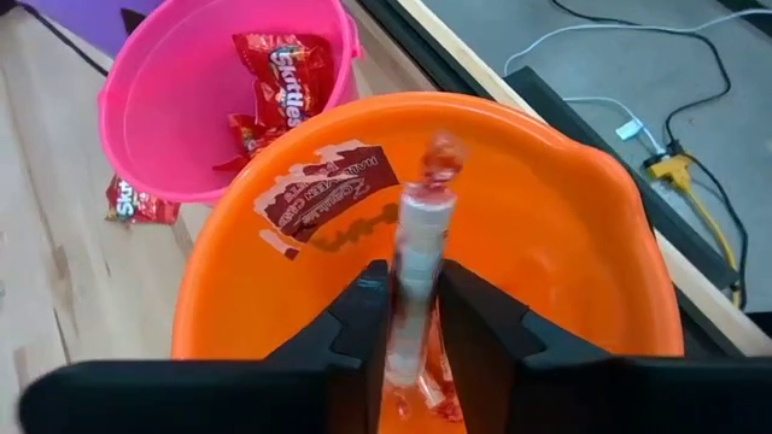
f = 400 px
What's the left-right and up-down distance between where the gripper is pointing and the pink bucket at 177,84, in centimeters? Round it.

15cm to the left, 5cm up.

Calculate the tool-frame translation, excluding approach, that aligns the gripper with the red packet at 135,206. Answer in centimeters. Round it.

22cm to the left, 5cm down.

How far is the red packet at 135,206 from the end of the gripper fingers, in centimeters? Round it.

~31cm.

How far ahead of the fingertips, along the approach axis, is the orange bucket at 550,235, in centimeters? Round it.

~5cm.

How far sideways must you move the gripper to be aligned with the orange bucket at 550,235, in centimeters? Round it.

6cm to the right.

